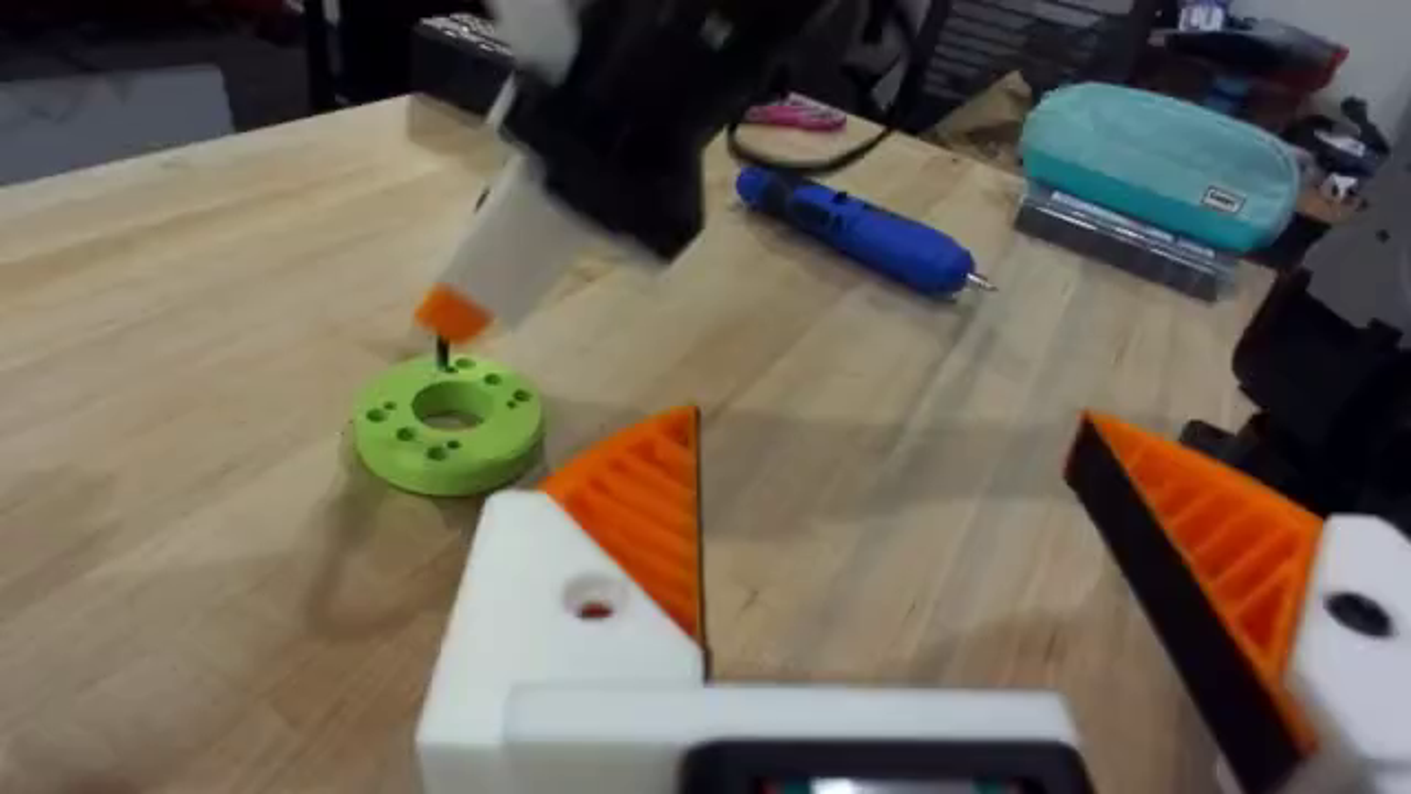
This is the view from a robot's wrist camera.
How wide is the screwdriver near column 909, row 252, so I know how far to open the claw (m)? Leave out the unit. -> 0.044
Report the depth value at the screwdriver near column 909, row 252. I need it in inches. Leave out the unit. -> 23.9
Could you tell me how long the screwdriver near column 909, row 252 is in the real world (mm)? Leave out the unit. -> 225
